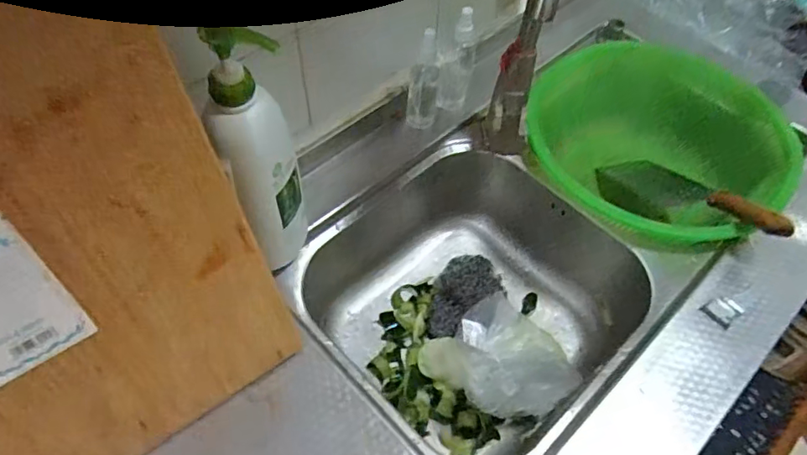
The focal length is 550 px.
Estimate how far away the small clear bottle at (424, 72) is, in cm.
71.8
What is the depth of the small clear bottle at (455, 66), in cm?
73.9
